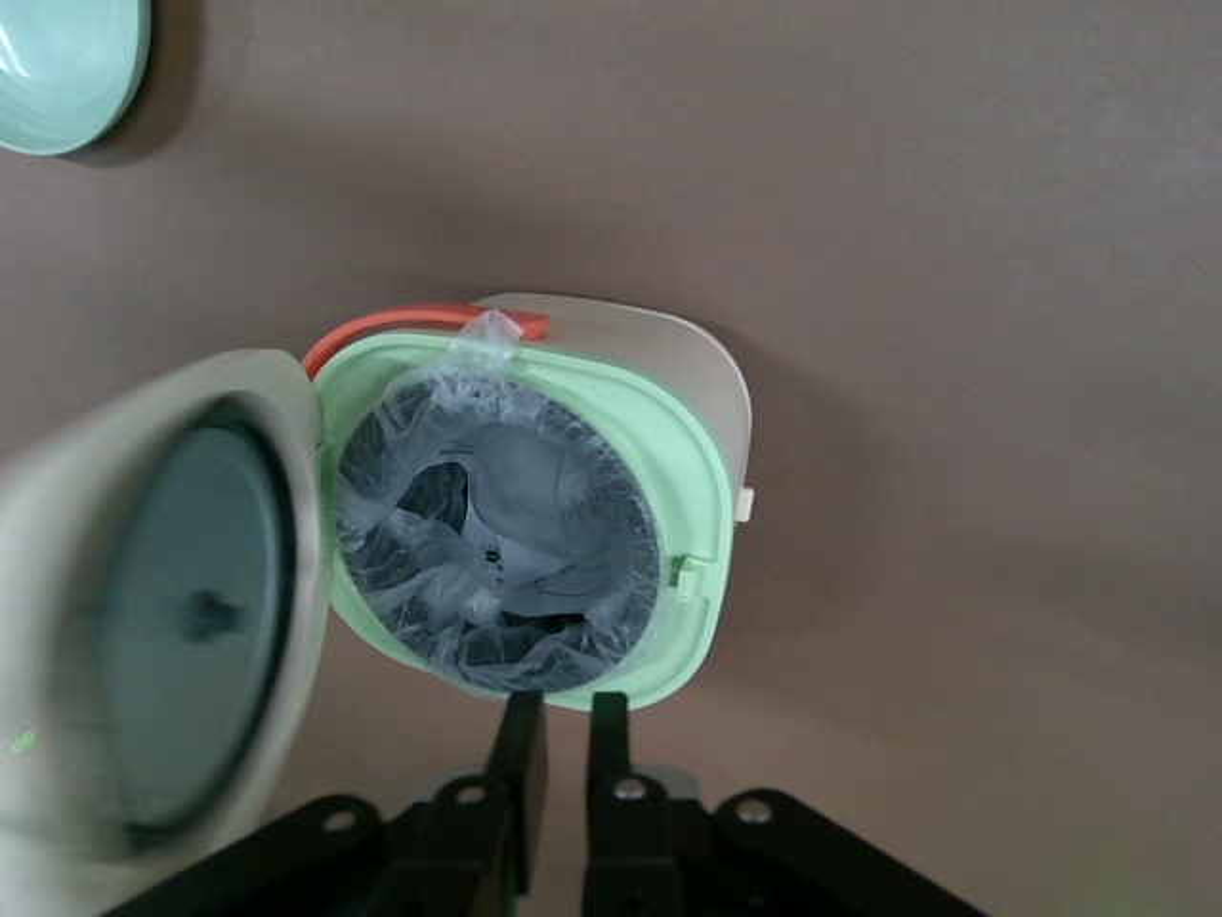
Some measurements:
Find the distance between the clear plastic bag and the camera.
30.5 centimetres
